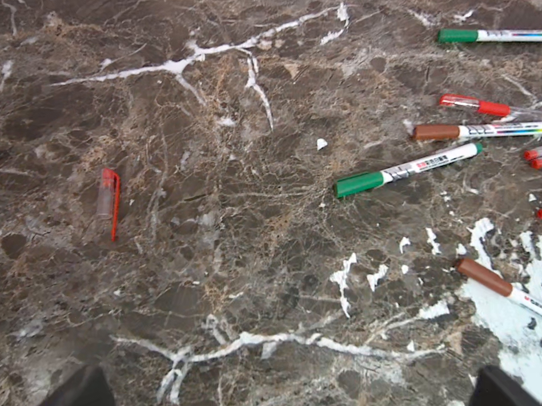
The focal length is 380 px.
Input: Which is at less depth: the loose red cap at 108,203 or point 198,29? Reply in plain English.
Output: It looks like the loose red cap at 108,203 is nearer.
Input: how far away is point 13,271 from the camera in this shot
(in centimetres) Reply in plain English.
Output: Maybe 27.5 centimeters.
Input: Checking: how far is point 238,385 from my camera right now, in centimetres? Reply in plain English.
Output: Roughly 26.6 centimeters from the viewpoint.
Input: Depth estimate for point 246,44, please. (in centimetres) Reply in plain English.
Output: Somewhere near 34.9 centimeters.
Input: I want to know how far point 129,68 is from the camera. (in centimetres) Reply in plain English.
Output: Maybe 33.0 centimeters.
Input: depth of point 334,202
(in centimetres) Reply in plain English.
Output: 31.0 centimeters or so.
Input: Let me know whether point 245,267 is farther from the camera than 40 centimeters.
Output: nope
